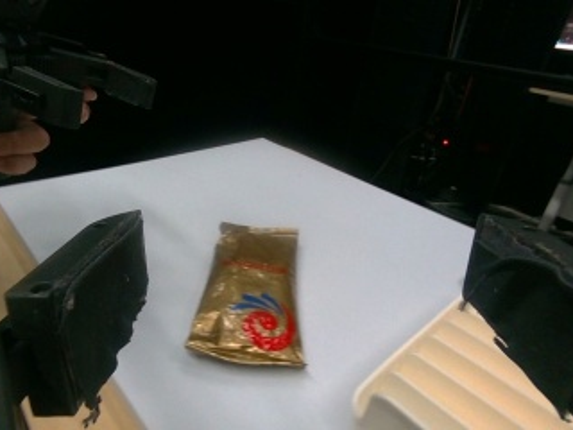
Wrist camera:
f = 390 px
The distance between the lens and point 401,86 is 1.598m.
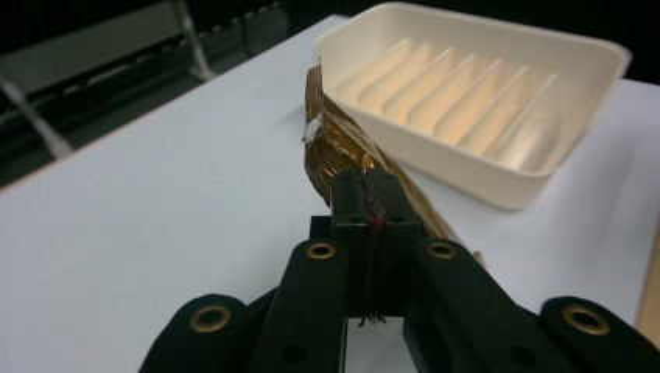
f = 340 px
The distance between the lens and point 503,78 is 0.316m.
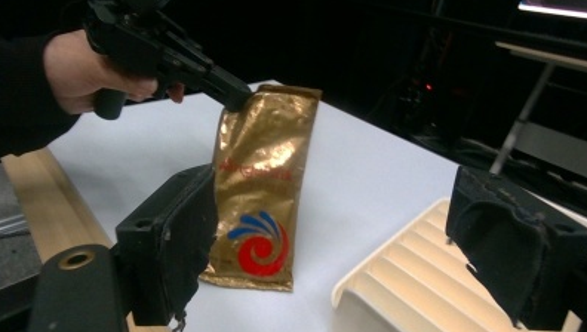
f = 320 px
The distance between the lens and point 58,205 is 0.386m.
